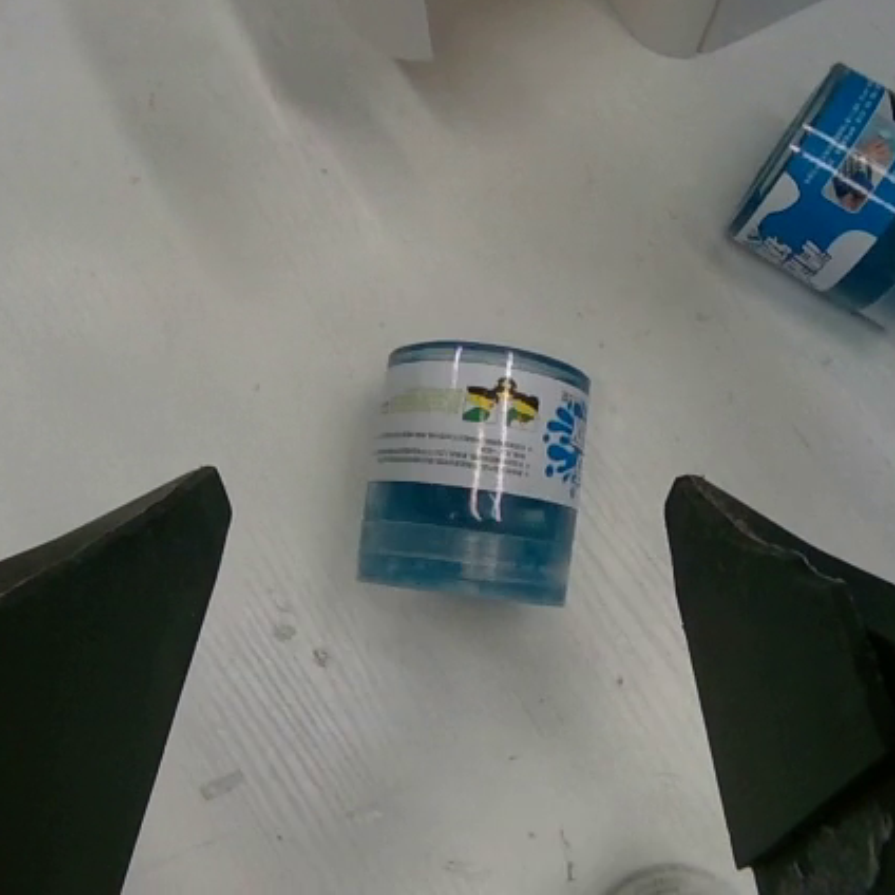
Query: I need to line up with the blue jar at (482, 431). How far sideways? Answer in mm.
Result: 7 to the right
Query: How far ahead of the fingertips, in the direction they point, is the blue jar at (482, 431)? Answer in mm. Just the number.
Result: 56
